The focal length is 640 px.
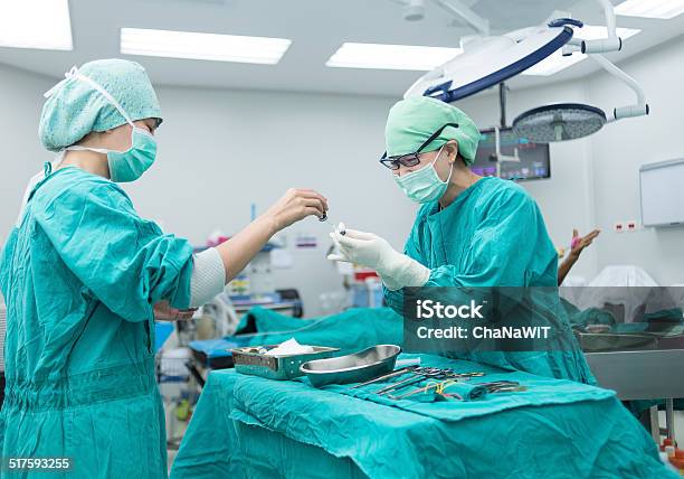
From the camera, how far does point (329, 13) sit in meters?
4.70

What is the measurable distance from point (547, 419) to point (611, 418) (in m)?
0.19

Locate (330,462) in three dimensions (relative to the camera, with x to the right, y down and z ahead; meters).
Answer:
(-0.03, 0.50, 1.43)

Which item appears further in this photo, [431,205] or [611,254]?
[611,254]

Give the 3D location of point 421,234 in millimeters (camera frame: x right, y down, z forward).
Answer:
(277, -17, 2211)

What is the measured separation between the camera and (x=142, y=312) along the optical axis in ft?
4.57

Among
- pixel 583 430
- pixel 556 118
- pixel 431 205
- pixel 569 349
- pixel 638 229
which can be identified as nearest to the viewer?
pixel 583 430

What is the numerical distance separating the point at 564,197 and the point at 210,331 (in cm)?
389

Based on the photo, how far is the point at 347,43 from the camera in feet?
17.6

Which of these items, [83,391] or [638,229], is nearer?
[83,391]

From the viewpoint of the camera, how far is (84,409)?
4.59ft

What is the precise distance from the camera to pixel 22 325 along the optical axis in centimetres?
144

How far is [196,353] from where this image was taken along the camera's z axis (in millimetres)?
3855

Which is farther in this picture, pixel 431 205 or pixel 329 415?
pixel 431 205

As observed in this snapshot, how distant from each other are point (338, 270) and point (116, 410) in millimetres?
5572

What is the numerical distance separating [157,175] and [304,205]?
5075mm

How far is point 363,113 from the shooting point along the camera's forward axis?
7.20m

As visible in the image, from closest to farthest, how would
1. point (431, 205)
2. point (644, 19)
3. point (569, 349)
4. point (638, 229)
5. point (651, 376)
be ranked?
point (569, 349)
point (431, 205)
point (651, 376)
point (644, 19)
point (638, 229)

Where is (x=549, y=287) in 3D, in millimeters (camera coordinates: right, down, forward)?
(601, 138, 1848)

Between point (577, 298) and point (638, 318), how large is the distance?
17.7 inches

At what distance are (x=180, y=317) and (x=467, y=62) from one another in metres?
1.78

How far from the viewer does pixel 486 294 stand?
1.74 m

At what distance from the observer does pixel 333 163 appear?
703 cm
